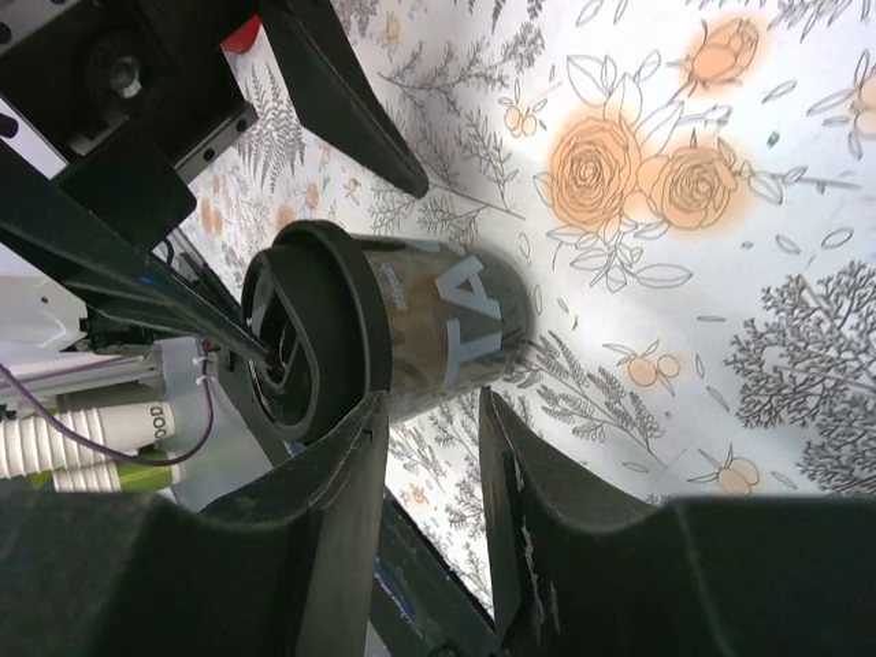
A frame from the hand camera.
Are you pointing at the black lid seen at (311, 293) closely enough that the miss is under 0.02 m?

nope

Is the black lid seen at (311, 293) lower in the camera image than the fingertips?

nope

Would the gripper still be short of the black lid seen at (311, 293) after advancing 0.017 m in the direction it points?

yep

